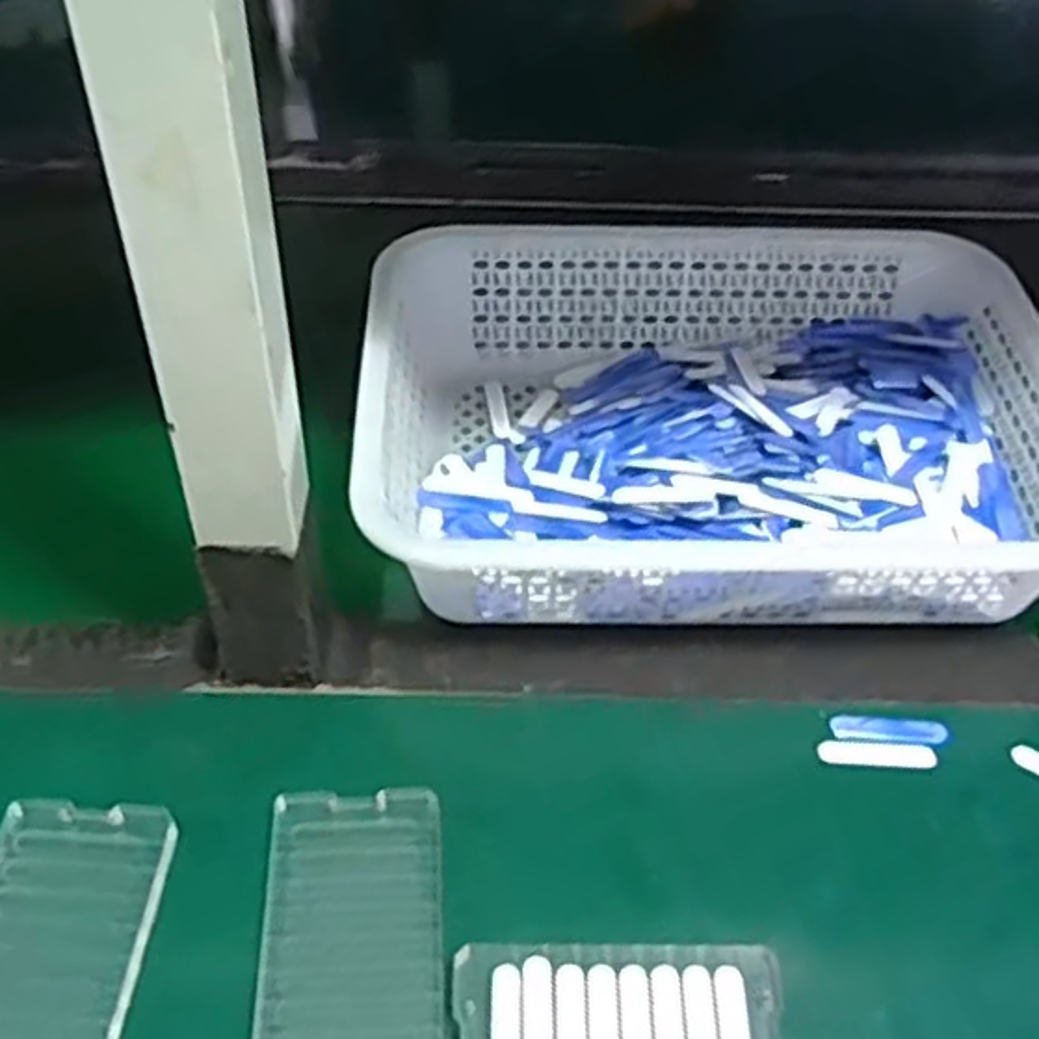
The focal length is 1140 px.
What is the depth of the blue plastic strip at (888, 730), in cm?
52.0
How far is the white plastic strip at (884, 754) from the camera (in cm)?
50.9
